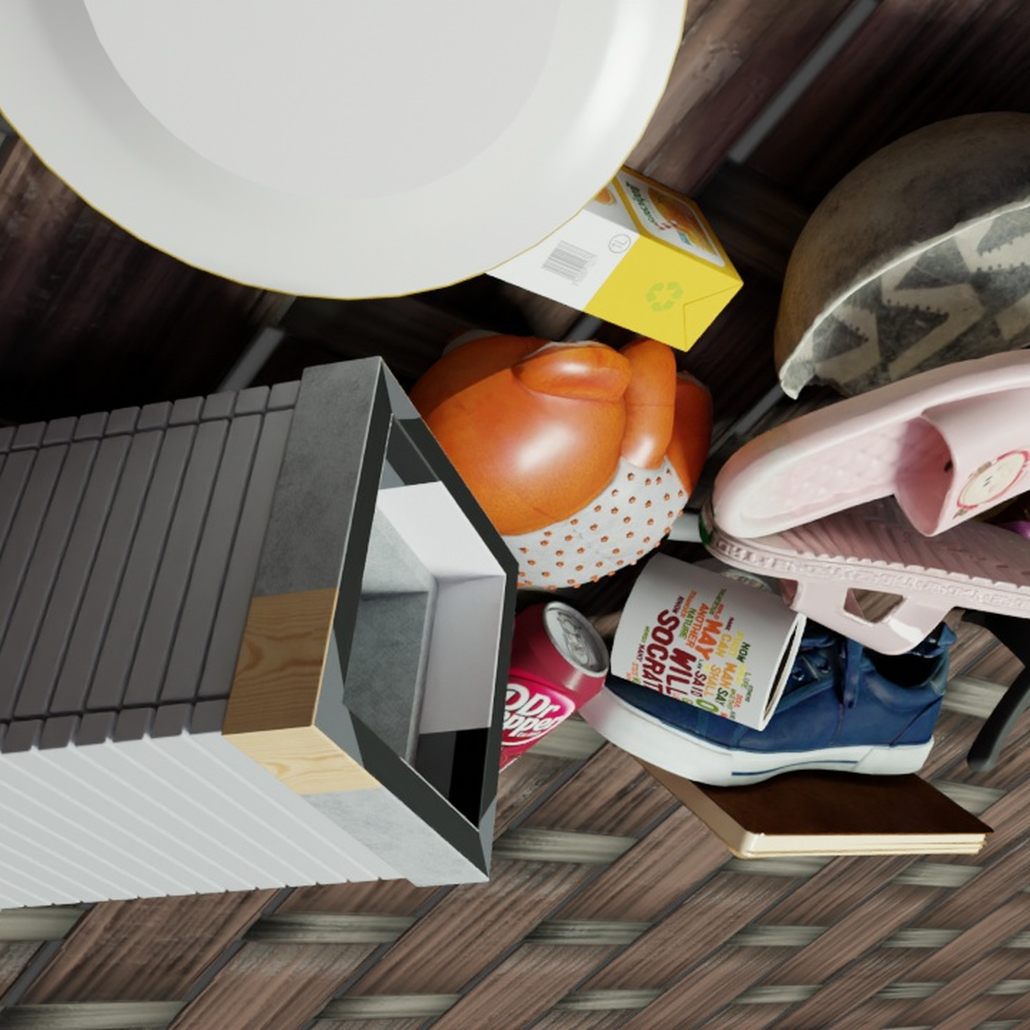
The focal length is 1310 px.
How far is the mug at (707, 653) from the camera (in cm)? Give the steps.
Edge pixels: (625, 604), (791, 668)
Physical size across the view ≈ 10.2 cm
Apparent size = √((791 - 625)² + (668 - 604)²) = 178 px
Distance = focal length · physical size / apparent size = 1310 · 10.2 / 178 = 75.1 cm
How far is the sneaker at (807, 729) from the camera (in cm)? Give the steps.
Edge pixels: (580, 714), (945, 688)
Physical size across the view ≈ 23.5 cm
Apparent size = √((945 - 580)² + (714 - 688)²) = 366 px
Distance = focal length · physical size / apparent size = 1310 · 23.5 / 366 = 84.1 cm
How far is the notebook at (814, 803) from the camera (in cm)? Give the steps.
Edge pixels: (639, 759), (991, 833)
Physical size across the view ≈ 24.1 cm
Apparent size = √((991 - 639)² + (833 - 759)²) = 360 px
Distance = focal length · physical size / apparent size = 1310 · 24.1 / 360 = 87.7 cm
